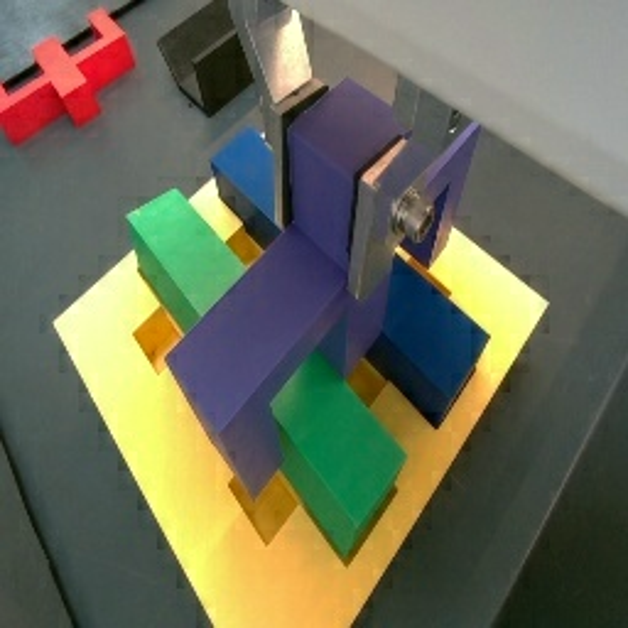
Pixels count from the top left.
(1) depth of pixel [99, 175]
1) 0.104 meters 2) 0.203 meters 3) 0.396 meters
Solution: 3
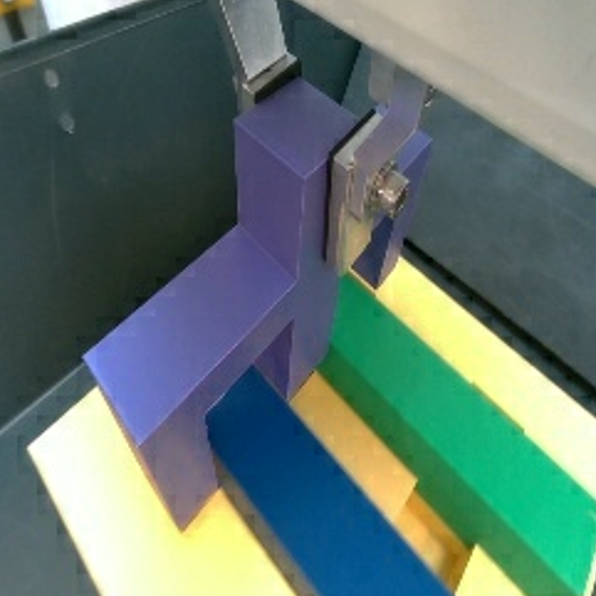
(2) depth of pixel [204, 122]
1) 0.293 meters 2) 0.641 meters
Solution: 1
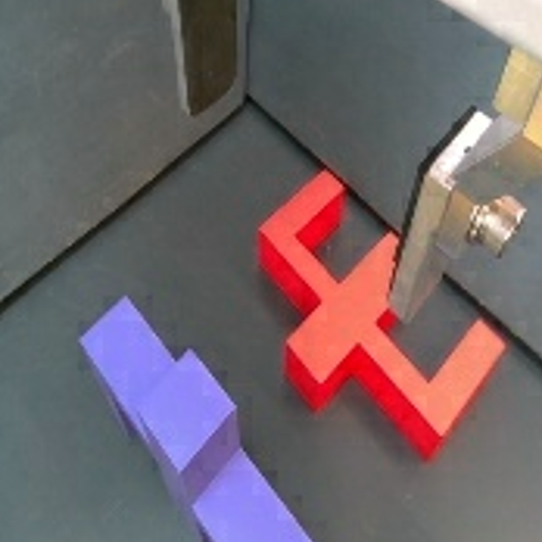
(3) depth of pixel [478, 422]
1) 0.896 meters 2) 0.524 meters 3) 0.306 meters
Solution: 3
